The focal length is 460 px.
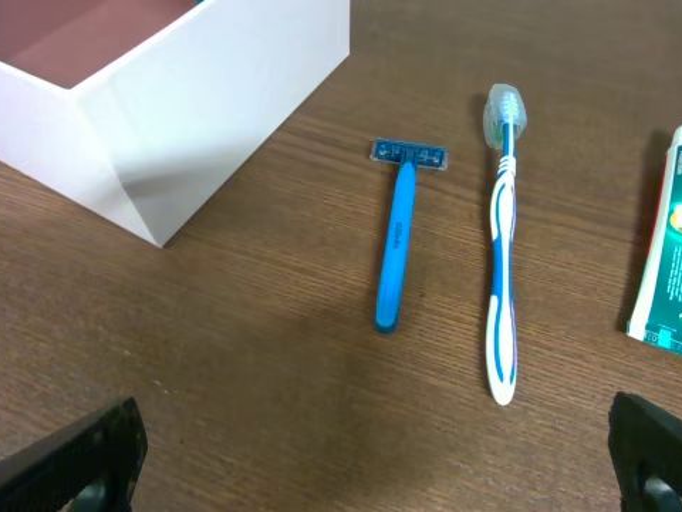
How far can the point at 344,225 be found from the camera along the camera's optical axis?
9.54 inches

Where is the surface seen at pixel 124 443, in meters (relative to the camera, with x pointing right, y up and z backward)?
(-0.042, -0.036, -0.091)

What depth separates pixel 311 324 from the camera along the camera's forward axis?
0.695ft

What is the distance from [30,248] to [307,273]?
13.9 centimetres

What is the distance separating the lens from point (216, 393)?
0.196 meters

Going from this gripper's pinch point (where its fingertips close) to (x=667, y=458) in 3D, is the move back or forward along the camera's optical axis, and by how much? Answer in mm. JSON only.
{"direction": "back", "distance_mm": 21}

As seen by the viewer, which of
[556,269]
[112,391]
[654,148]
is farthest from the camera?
[654,148]

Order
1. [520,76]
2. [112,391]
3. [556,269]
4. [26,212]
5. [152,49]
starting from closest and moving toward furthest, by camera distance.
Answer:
[152,49], [112,391], [556,269], [26,212], [520,76]

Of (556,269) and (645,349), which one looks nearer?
(645,349)

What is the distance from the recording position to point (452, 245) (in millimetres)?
235

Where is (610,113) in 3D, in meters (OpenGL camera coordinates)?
(0.177, 0.094, -0.291)

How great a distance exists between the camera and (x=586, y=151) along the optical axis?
27.1 centimetres

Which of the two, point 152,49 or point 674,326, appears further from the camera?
point 674,326

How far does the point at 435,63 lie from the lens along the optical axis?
1.044 feet

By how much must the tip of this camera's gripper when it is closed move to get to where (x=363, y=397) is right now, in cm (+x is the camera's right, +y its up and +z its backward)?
(0.5, -2.5, -9.9)

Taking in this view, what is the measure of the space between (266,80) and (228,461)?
0.185 meters

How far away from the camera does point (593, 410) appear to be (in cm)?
18.8

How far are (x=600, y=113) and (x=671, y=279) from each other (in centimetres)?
13.4

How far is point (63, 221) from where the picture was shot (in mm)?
246

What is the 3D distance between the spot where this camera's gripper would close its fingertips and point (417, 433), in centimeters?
10.1

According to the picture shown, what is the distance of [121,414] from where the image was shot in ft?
0.296

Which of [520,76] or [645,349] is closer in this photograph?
[645,349]

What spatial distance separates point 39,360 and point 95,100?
0.116 metres

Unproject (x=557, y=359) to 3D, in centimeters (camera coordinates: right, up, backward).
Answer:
(9.7, -4.6, -20.1)

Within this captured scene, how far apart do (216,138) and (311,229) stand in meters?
0.065

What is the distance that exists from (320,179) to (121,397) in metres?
0.144

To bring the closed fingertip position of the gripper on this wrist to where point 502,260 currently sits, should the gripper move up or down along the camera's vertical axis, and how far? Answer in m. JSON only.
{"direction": "up", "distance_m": 0.032}
